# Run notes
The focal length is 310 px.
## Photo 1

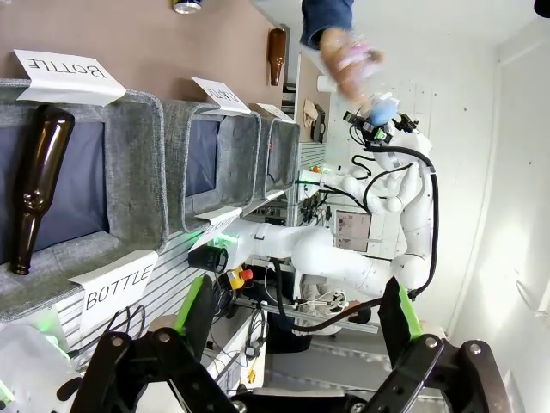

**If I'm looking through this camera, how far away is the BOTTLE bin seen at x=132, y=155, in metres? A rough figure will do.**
around 0.4 meters

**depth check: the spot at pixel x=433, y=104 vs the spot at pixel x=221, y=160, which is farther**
the spot at pixel x=433, y=104

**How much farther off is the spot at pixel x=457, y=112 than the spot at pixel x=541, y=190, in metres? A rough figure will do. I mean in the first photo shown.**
around 1.0 meters

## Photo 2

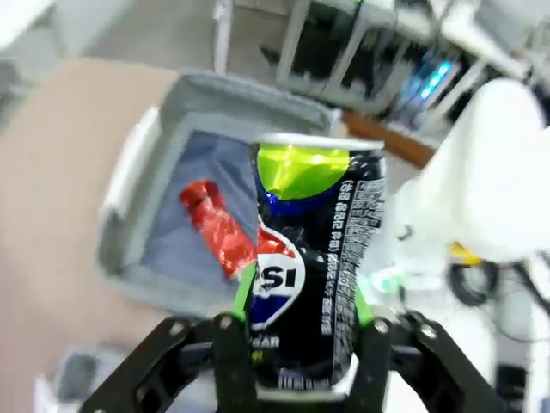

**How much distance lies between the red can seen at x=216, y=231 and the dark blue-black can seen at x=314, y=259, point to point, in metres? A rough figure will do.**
around 0.3 meters

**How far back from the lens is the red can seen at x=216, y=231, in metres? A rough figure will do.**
around 0.4 meters

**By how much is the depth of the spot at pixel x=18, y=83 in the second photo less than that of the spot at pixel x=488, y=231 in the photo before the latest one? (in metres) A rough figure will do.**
1.4 meters

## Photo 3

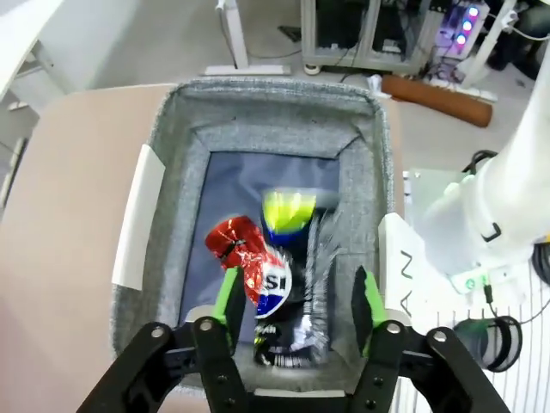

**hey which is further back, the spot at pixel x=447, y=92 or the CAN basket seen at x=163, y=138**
the spot at pixel x=447, y=92

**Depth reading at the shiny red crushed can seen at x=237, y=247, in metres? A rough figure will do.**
around 0.3 meters

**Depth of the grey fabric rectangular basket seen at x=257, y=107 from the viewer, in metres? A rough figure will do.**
around 0.3 meters

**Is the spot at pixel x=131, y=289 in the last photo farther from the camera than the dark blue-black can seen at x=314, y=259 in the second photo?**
yes

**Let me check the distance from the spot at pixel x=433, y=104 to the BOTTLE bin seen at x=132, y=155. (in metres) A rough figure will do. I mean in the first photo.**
around 3.3 meters

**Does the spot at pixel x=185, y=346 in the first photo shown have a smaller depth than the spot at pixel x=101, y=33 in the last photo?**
yes

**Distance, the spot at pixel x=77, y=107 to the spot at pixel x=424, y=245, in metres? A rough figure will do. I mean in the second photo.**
around 0.6 meters

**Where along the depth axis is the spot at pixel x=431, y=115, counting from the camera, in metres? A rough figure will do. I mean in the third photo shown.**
around 1.4 meters

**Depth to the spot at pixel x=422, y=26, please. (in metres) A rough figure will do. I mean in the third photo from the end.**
around 2.6 meters

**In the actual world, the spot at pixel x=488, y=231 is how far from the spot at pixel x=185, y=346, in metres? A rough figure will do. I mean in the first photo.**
around 3.6 meters

